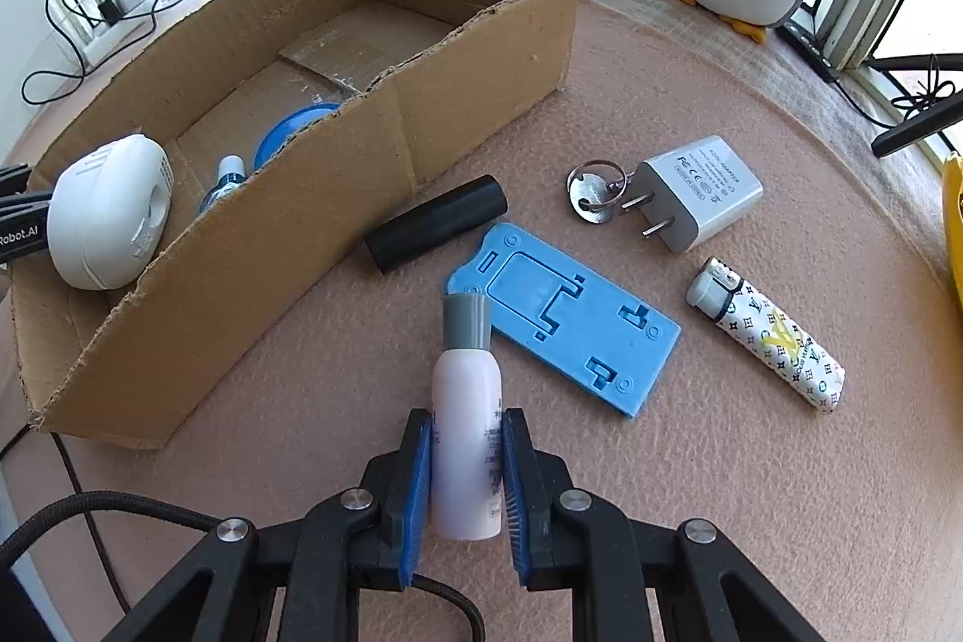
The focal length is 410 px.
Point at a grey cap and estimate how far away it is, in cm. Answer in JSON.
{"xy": [464, 313], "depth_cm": 12.2}
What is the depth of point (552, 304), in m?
0.14
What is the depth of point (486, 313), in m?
0.12
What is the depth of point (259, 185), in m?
0.09
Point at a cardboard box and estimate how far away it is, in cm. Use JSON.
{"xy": [476, 46], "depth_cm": 11.0}
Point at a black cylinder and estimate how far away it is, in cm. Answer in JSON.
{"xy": [476, 202], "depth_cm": 14.2}
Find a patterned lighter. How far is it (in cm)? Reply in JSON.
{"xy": [720, 293], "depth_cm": 12.8}
